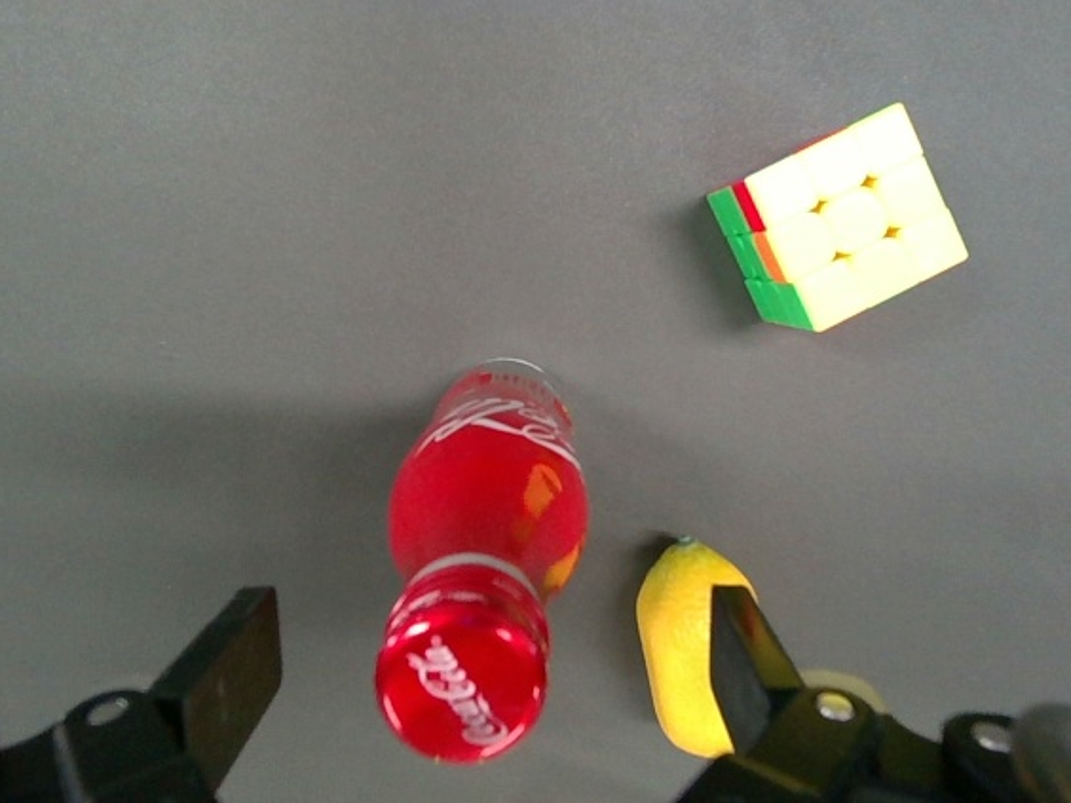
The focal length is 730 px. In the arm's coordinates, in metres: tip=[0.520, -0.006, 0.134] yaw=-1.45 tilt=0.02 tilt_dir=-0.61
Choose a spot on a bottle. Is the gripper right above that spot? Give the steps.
Bottle: pixel (488, 500)
Spot straight below the gripper: (487, 599)
Error right in the picture: about 0.001 m
Error up in the picture: about 0.020 m
Picture right, in the arm's axes = (cos(yaw), sin(yaw)) = (cos(-1.45), sin(-1.45)) = (0.121, -0.993)
Picture up, in the arm's axes = (-sin(yaw), cos(yaw)) = (0.993, 0.121)
Move = error right * picture right + error up * picture up = 0.001 * (0.121, -0.993) + 0.020 * (0.993, 0.121) = (0.020, 0.001) m
Goal = tip + move = (0.520, -0.006) + (0.020, 0.001) = (0.540, -0.005) m
Length of the move = sqrt(0.020^2 + 0.001^2) = 0.02002 m
Lined up (within 0.02 m)? 0.02002 >= 0.02, so no
